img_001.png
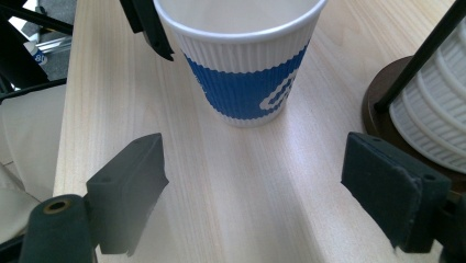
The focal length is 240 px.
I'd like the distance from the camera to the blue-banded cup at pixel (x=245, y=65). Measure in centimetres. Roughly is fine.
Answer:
10 cm
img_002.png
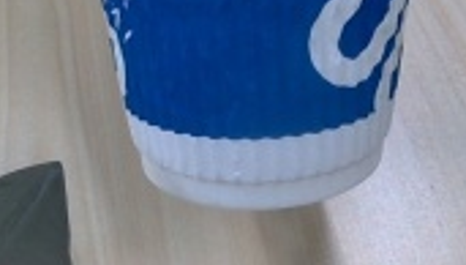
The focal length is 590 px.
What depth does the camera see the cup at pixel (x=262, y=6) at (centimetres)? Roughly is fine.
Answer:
9 cm
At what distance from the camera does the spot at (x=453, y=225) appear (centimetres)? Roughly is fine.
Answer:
17 cm
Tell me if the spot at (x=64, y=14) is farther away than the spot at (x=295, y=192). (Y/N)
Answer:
Y
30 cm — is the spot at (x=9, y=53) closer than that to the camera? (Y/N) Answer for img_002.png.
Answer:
Y
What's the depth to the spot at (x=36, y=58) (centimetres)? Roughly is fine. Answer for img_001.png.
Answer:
113 cm
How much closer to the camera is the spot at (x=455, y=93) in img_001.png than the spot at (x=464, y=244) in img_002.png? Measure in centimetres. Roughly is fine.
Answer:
6 cm
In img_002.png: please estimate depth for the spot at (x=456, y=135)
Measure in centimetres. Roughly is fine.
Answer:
19 cm
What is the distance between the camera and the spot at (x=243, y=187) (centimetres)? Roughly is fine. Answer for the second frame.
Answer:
10 cm
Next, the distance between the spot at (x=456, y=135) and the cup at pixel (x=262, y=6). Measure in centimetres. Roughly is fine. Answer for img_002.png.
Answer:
12 cm
